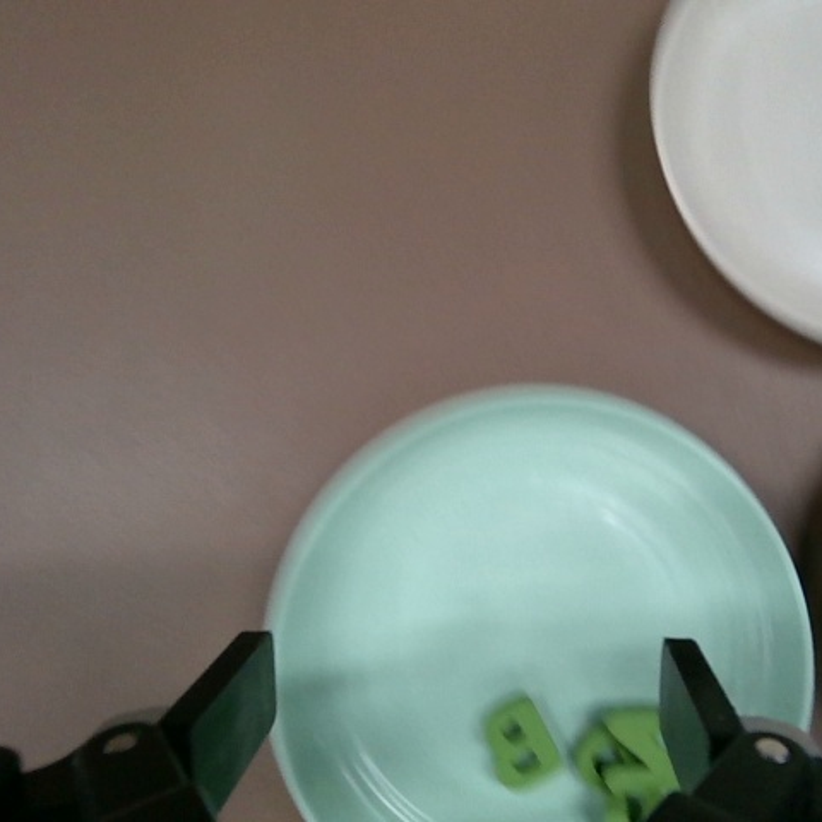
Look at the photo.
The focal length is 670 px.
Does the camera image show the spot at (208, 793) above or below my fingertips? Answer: Below
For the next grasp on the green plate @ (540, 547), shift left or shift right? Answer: Right
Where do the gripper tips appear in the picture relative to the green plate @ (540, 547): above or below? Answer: Below
